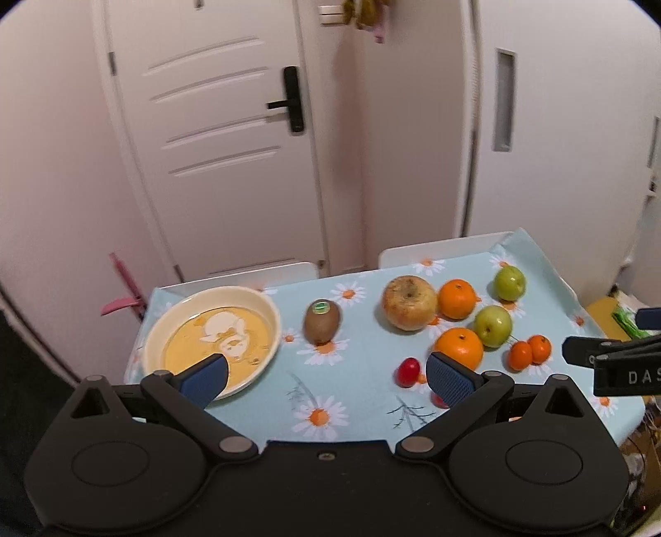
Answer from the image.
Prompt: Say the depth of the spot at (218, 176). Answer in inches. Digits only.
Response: 46.7

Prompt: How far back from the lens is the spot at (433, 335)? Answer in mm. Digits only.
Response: 392

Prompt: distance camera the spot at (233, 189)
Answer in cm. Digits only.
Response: 123.7

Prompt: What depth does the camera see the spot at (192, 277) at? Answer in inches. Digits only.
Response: 58.3

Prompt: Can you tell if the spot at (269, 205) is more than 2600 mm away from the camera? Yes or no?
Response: No.

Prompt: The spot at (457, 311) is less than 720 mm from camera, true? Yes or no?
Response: Yes.

